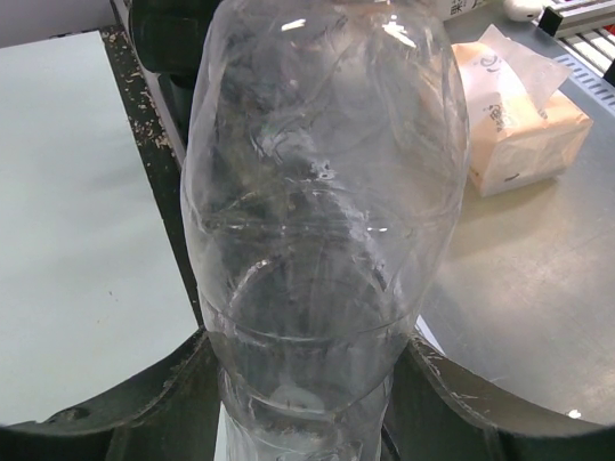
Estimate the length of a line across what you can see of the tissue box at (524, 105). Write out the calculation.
True size ≈ 11.9 cm
Opposite edges: (517, 45), (534, 180)
Apparent size = √((534 - 517)² + (180 - 45)²) = 136 px
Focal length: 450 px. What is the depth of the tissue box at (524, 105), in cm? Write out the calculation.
Distance from the camera = focal length · true size / apparent size = 450 · 11.9 / 136 = 39.4 cm
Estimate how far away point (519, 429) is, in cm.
6.4
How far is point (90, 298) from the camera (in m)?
0.350
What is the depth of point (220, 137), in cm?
9.8
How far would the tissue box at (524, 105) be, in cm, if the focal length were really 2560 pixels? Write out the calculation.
Distance from the camera = focal length · true size / apparent size = 2560 · 11.9 / 136 = 224.0 cm
